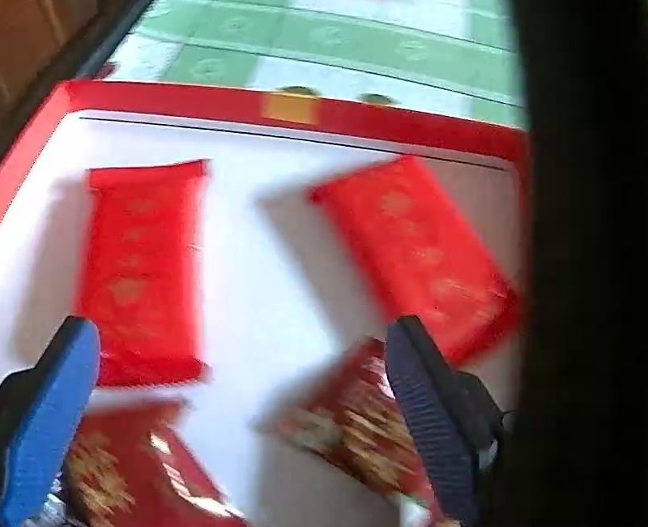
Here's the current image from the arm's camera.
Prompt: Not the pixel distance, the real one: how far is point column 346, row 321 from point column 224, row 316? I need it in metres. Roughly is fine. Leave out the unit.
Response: 0.05

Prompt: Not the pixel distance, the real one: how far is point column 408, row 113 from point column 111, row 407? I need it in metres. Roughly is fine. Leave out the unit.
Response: 0.19

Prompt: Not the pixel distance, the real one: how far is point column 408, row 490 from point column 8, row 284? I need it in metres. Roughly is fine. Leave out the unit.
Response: 0.20

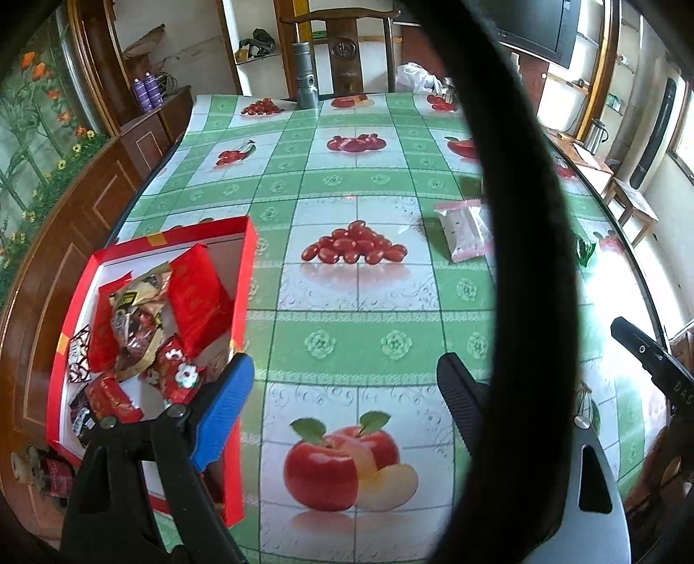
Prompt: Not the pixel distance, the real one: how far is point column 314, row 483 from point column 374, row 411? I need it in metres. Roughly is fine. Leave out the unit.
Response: 0.07

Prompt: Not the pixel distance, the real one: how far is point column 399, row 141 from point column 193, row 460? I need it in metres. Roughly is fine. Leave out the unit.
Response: 0.43

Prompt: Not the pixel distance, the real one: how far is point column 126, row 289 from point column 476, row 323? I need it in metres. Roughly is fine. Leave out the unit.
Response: 0.30

